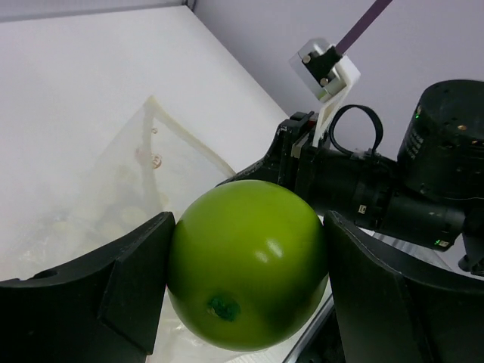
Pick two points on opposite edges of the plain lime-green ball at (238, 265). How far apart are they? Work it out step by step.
Actual size ≈ 6.7 cm
Edge pixels: (169, 265), (327, 265)
Apparent size = 327 − 169 = 158 px
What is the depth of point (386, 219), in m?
0.219
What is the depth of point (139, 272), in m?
0.100
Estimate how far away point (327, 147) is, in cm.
25.3
